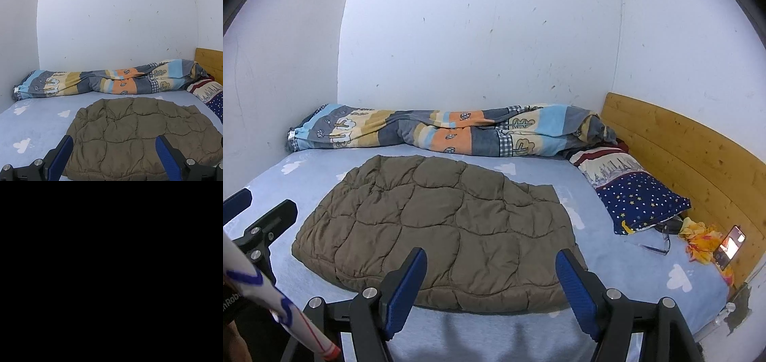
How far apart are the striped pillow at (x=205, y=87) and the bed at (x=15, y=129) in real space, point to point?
Approximately 1.306 m.
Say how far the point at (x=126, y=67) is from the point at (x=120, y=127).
Approximately 1.051 m.
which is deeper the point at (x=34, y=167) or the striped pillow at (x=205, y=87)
The striped pillow at (x=205, y=87).
